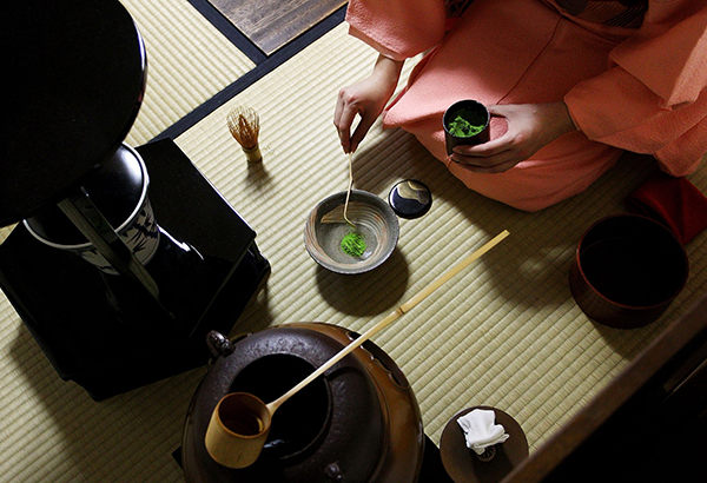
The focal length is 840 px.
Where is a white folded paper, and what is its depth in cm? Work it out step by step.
Pixel: (482, 430)
Edge pixels: (462, 416), (502, 442)
Size in pixels = √((502 − 462)² + (442 − 416)²) = 48 px
True size ≈ 5.6 cm
Depth = focal length × true size ÷ size in pixels = 840 × 5.6 ÷ 48 = 98.0 cm
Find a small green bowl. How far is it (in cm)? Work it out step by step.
Pixel: (337, 229)
Edge pixels: (304, 239), (397, 224)
Size in pixels = √((397 − 304)² + (239 − 224)²) = 94 px
True size ≈ 13.0 cm
Depth = focal length × true size ÷ size in pixels = 840 × 13.0 ÷ 94 = 116.2 cm
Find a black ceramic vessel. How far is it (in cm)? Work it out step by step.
Pixel: (471, 118)
Edge pixels: (447, 153), (482, 104)
Size in pixels = √((482 − 447)² + (153 − 104)²) = 60 px
True size ≈ 7.6 cm
Depth = focal length × true size ÷ size in pixels = 840 × 7.6 ÷ 60 = 106.4 cm
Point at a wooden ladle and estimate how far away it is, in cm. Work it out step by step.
Pixel: (256, 416)
Edge pixels: (209, 451), (508, 232)
Size in pixels = √((508 − 209)² + (451 − 232)²) = 371 px
True size ≈ 34.6 cm
Depth = focal length × true size ÷ size in pixels = 840 × 34.6 ÷ 371 = 78.3 cm
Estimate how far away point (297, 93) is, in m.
1.302
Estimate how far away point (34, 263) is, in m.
1.066
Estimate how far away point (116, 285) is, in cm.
104.1
